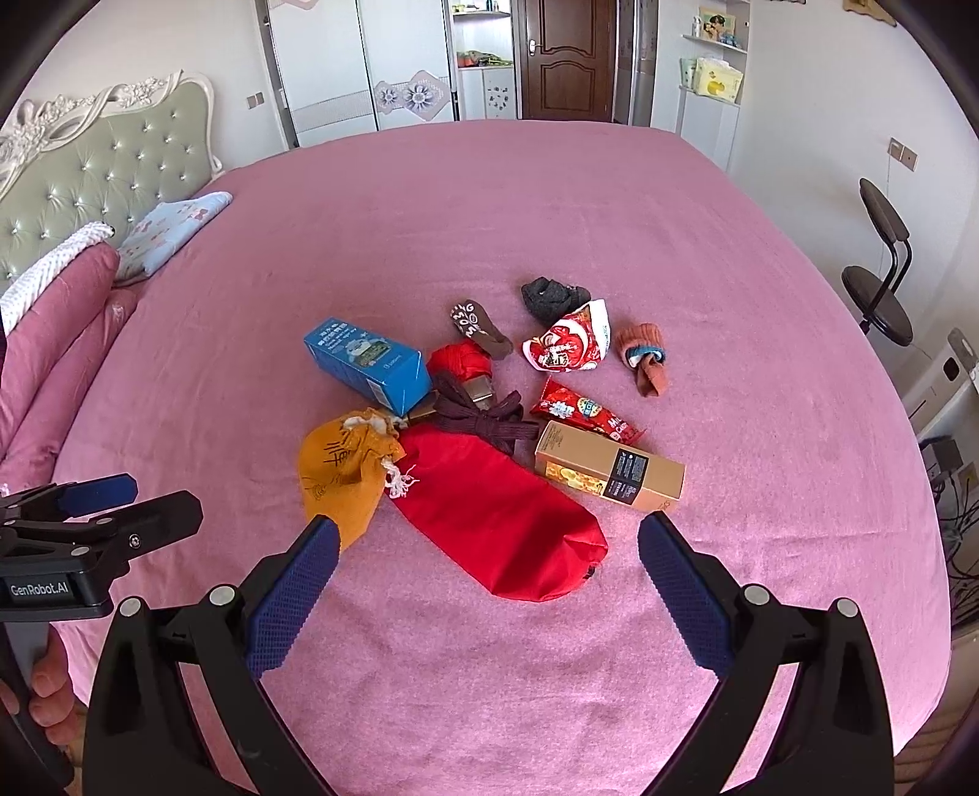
Point to a dark brown sock, then give the depth in centimetres.
[481, 328], 41.3cm
Where in the image can you see the blue carton?
[368, 363]
Give a pixel on a red snack wrapper, and its distance along the optical axis in centimetres.
[585, 412], 34.3cm
